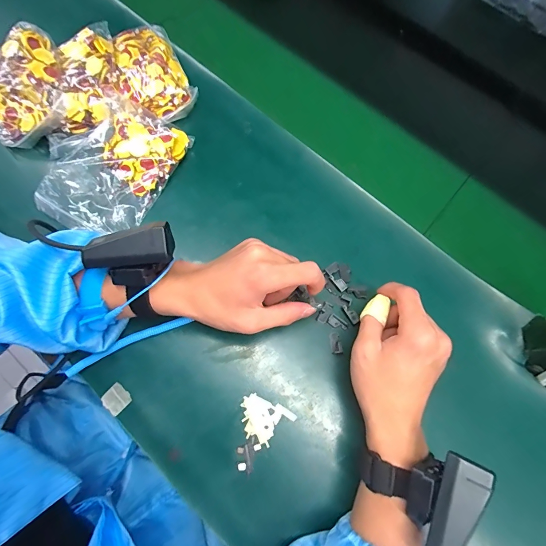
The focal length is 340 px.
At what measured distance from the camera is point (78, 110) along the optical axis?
1.282ft

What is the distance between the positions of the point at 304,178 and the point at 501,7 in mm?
525

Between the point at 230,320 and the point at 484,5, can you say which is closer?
the point at 230,320

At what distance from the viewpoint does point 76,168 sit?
1.214 ft

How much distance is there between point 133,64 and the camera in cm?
41.1

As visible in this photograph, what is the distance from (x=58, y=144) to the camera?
1.316ft

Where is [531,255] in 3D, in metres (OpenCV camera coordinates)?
(0.345, -0.025, 0.448)

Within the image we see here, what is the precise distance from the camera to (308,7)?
0.658m

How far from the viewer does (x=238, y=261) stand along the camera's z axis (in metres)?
0.283

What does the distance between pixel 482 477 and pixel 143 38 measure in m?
0.573

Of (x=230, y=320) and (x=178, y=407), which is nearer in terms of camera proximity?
(x=230, y=320)

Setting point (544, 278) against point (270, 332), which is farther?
point (544, 278)

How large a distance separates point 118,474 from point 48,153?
1.295 feet

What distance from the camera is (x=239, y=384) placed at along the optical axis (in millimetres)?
342

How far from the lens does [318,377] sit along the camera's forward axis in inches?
13.74

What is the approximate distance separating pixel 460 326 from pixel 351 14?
67.5cm

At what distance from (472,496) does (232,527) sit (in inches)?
7.58

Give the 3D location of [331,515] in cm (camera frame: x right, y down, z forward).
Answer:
(5.1, 21.0, 31.1)

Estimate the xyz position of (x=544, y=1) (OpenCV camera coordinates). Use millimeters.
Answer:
(447, -447, 525)

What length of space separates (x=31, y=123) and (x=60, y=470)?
14.03 inches

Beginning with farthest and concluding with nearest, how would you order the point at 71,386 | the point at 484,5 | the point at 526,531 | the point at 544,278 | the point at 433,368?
the point at 484,5
the point at 71,386
the point at 544,278
the point at 526,531
the point at 433,368

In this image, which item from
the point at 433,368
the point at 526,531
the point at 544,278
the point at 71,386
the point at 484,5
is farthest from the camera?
the point at 484,5

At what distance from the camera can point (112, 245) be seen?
10.84 inches
